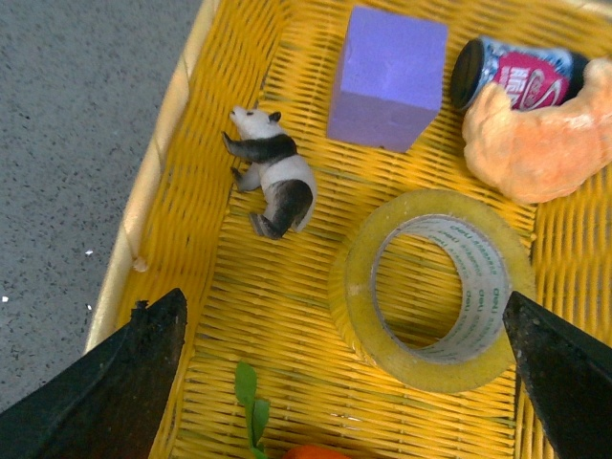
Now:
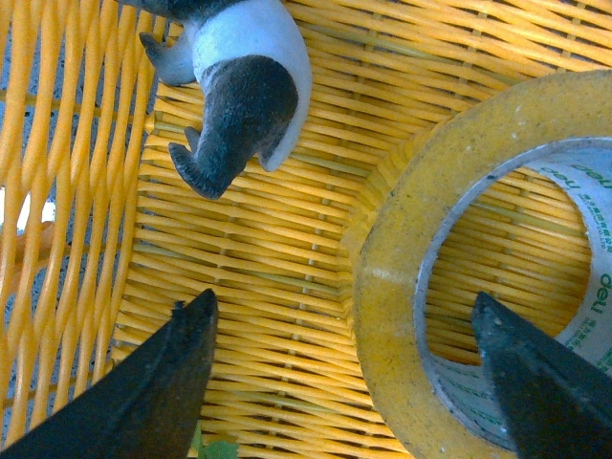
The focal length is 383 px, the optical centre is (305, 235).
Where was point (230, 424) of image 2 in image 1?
[264, 390]
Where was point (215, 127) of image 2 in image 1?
[281, 207]
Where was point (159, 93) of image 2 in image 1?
[232, 195]
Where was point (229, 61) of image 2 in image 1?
[284, 181]
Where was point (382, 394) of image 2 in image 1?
[359, 329]
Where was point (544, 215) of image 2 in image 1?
[435, 262]
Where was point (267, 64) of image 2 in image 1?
[300, 183]
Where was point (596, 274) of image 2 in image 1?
[464, 292]
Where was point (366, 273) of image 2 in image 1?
[349, 269]
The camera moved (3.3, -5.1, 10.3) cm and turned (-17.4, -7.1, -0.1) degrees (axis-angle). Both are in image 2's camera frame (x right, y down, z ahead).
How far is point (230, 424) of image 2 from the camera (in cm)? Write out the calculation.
Match in image 1: (264, 390)
Lens distortion: small
Corrected for the turn = (264, 390) rotated by (17.4, 7.1, 0.1) degrees = (313, 265)
Parallax in y = 265 - 424 = -159 px
Pixels from centre = 265 - 235 = 30 px
Depth = (focal length * move down - pixels from centre * move ahead) / parallax = (383 * (-5.1) - 30 * 10.3) / (-159) = (-1953.3 - 309) / (-159) = -2262.3 / (-159) = 14.2 cm
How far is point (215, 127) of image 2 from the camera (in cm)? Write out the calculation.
Match in image 1: (281, 207)
Lens distortion: small
Corrected for the turn = (281, 207) rotated by (17.4, 7.1, 0.1) degrees = (329, 83)
Parallax in x = 329 - 215 = 114 px
Pixels from centre = 329 - 305 = 24 px
Depth = (focal length * move right - pixels from centre * move ahead) / parallax = (383 * 3.3 - 24 * 10.3) / 114 = (1263.9 - 247.2) / 114 = 1016.7 / 114 = 8.9 cm
